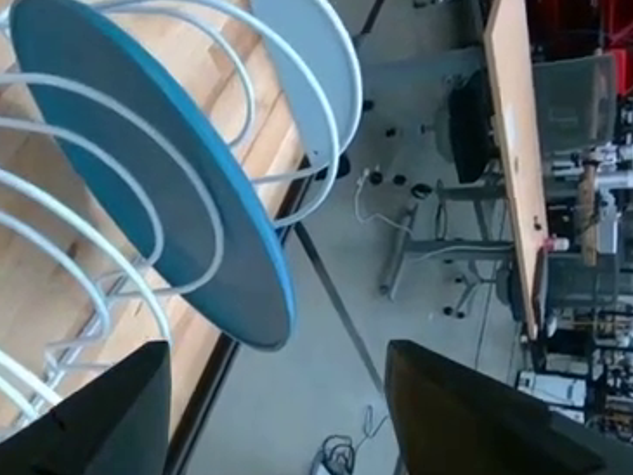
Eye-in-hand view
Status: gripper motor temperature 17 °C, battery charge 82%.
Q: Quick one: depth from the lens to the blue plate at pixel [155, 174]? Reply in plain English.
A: Looks like 0.31 metres.
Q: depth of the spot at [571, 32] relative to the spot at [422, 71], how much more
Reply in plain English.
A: Just about 1.51 metres.
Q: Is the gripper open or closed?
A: The gripper is open.
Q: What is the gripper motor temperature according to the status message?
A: The gripper motor temperature is 17 °C.
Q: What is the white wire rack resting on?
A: A wooden tabletop
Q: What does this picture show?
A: A gripper's view of plates standing in a white wire rack on a wooden surface, with a cluttered workspace with desks and chairs in the background.
